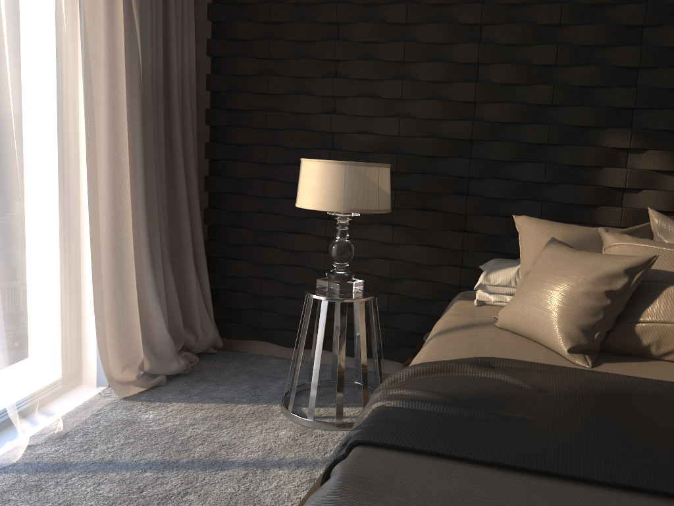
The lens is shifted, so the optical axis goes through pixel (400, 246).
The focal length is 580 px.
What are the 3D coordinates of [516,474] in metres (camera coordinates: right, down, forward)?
(0.25, 0.50, 1.27)

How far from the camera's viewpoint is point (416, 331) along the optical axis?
3.29m

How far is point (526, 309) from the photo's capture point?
2.12 m

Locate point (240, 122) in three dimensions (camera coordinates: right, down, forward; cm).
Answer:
(-95, -74, 344)

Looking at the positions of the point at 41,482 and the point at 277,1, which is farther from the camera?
the point at 277,1

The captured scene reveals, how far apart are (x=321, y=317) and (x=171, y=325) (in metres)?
1.04

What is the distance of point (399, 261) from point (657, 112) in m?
1.54

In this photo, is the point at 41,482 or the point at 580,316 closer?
the point at 580,316

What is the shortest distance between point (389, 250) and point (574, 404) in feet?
6.17

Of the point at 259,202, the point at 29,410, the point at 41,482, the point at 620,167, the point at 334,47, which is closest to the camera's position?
the point at 41,482

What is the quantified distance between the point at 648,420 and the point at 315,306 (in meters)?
2.29

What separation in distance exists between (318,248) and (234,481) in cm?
151

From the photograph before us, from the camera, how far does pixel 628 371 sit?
1905 millimetres

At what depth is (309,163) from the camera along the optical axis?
104 inches

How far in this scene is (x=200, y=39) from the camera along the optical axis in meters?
3.50

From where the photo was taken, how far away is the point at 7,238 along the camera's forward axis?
2.17 metres

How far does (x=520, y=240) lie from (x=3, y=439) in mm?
2241

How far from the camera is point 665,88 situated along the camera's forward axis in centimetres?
285

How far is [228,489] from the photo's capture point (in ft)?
7.09

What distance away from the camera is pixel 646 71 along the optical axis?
114 inches

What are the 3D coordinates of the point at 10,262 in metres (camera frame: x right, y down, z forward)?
(-1.48, 0.06, 2.19)

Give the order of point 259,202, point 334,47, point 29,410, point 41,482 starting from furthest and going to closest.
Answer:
point 259,202, point 334,47, point 29,410, point 41,482

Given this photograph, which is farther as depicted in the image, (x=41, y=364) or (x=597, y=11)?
(x=597, y=11)
